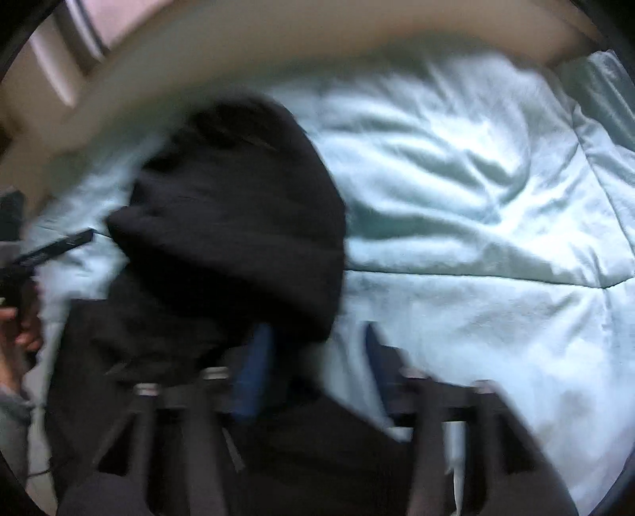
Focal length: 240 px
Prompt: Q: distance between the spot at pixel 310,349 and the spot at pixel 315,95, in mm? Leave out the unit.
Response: 265

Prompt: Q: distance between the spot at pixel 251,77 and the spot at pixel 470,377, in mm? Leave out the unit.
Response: 462

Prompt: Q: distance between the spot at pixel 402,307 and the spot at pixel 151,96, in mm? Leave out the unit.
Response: 620

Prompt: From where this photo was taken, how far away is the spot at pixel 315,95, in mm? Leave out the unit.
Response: 233

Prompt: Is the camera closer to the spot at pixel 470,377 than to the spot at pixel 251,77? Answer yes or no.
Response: Yes

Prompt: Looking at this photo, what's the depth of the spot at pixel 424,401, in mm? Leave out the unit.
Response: 63

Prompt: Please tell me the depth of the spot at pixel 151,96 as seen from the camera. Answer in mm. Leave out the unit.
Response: 351

